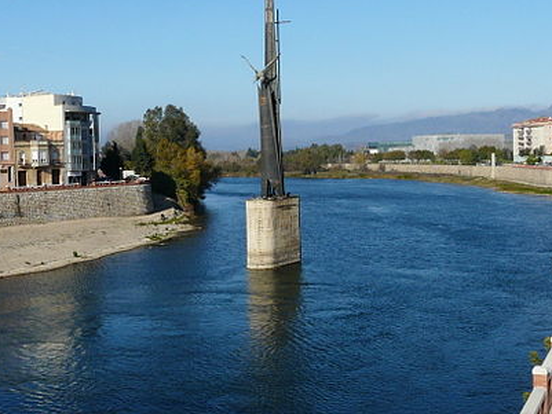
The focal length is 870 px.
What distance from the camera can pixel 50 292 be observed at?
54.1m

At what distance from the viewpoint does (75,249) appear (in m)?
73.8

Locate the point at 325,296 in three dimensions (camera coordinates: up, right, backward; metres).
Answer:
(-5.21, 2.90, -50.91)

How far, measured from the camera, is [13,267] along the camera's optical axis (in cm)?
6345

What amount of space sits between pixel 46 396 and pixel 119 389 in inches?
100

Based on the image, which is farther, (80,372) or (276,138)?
(276,138)

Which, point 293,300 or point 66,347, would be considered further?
point 293,300

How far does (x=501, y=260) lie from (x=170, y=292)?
25074mm

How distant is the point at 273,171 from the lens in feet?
219

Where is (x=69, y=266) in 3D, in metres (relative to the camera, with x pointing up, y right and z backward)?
(-4.47, -15.64, -66.54)

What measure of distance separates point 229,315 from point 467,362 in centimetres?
1541

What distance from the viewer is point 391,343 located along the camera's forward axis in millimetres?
37874

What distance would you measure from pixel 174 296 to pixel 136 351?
46.6 ft

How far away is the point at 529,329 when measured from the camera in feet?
129

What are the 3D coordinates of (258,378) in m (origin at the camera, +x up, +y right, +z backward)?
(-6.44, -0.66, -32.89)

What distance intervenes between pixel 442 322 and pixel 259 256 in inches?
897

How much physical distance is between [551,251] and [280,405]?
4511 cm

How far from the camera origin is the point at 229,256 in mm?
70713

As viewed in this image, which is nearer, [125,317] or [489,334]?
[489,334]

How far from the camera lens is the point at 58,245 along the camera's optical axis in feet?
247

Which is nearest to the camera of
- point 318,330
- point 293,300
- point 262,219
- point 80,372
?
point 80,372

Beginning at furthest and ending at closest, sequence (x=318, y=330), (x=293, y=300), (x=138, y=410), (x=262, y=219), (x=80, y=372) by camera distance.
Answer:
(x=262, y=219) > (x=293, y=300) > (x=318, y=330) > (x=80, y=372) > (x=138, y=410)

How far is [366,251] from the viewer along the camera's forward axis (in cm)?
7240
